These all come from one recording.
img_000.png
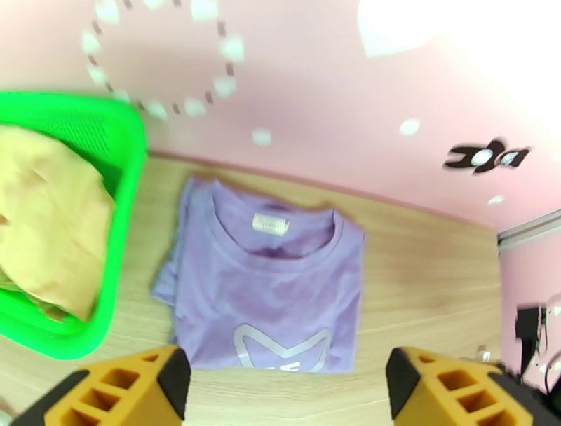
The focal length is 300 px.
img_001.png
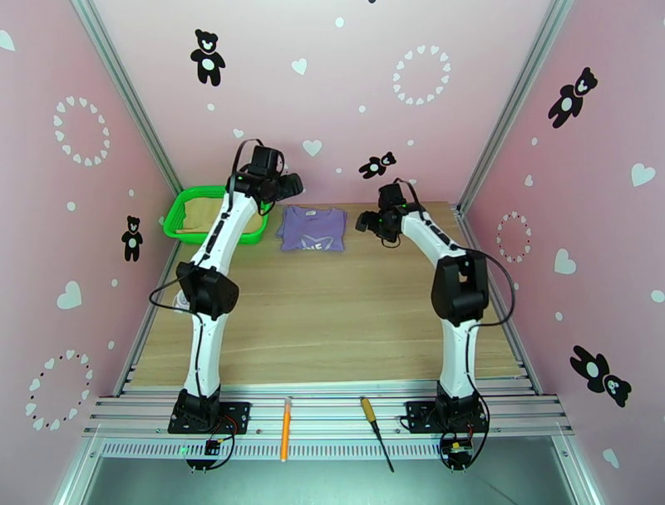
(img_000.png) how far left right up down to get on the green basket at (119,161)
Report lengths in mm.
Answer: left 200 millimetres; up 4 millimetres
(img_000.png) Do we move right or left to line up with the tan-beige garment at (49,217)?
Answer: left
